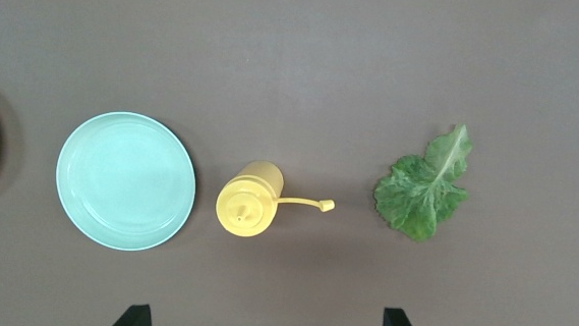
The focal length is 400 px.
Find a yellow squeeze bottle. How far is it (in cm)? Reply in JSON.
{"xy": [249, 201], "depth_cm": 40.0}
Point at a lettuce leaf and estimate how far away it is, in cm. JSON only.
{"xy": [424, 185], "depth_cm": 55.1}
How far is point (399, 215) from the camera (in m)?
0.563
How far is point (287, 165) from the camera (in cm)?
56.8
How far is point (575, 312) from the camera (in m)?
0.593
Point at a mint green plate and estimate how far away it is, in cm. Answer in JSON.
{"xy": [124, 181], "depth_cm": 56.9}
